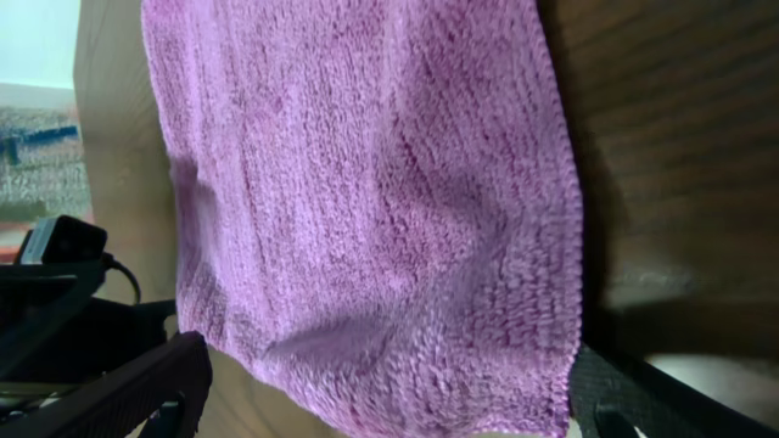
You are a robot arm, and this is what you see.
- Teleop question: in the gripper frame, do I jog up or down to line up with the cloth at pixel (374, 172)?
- Up.
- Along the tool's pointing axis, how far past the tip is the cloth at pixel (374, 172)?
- Approximately 5.8 cm.
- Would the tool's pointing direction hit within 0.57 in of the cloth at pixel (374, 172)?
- No
